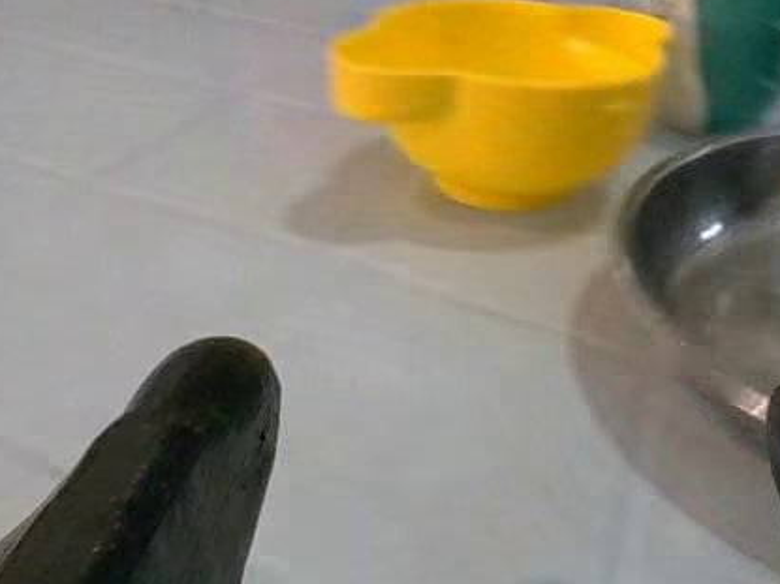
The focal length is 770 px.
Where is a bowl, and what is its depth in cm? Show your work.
Pixel: (514, 96)
Endpoints: (332, 90), (648, 116)
Size in the image = √((648 − 332)² + (116 − 90)²) = 317 px
Real size ≈ 10.5 cm
Depth = focal length × real size / size in the image = 770 × 10.5 / 317 = 25.5 cm
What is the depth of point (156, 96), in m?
0.35
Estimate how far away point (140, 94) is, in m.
0.35
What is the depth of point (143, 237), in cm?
25.6
